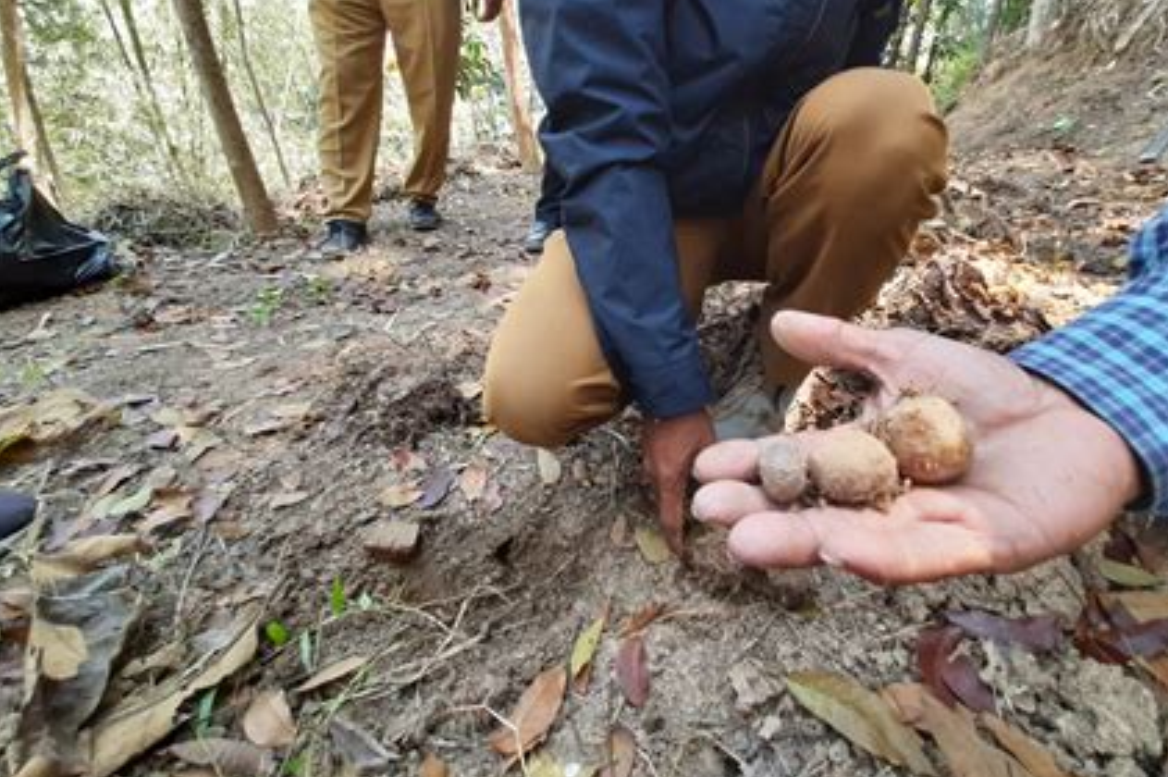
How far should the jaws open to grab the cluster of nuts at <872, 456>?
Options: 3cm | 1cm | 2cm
3cm

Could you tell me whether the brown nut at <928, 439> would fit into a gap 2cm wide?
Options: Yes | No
No

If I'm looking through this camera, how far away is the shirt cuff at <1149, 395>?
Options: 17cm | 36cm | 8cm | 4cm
36cm

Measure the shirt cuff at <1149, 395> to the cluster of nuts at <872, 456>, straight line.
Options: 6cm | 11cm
11cm

